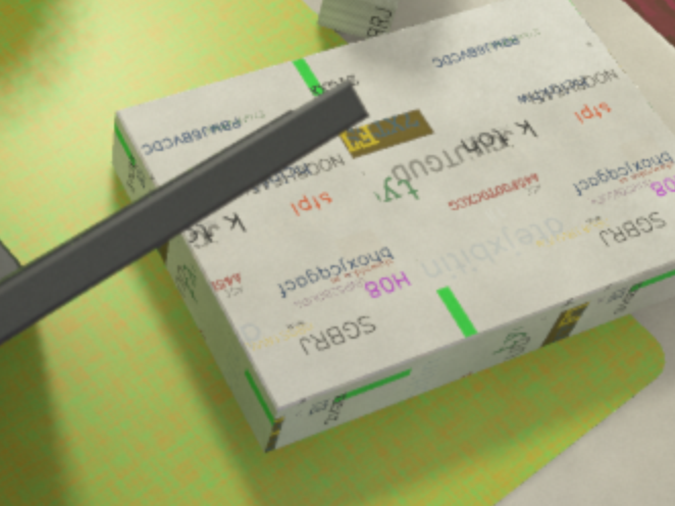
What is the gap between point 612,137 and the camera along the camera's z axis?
0.490m

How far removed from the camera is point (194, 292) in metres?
0.442

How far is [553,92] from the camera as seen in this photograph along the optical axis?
0.498 m

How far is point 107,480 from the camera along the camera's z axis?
41.4cm

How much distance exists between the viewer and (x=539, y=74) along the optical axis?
0.502 m

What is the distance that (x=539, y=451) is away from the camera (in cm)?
44.8

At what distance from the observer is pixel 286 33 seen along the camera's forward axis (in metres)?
0.532
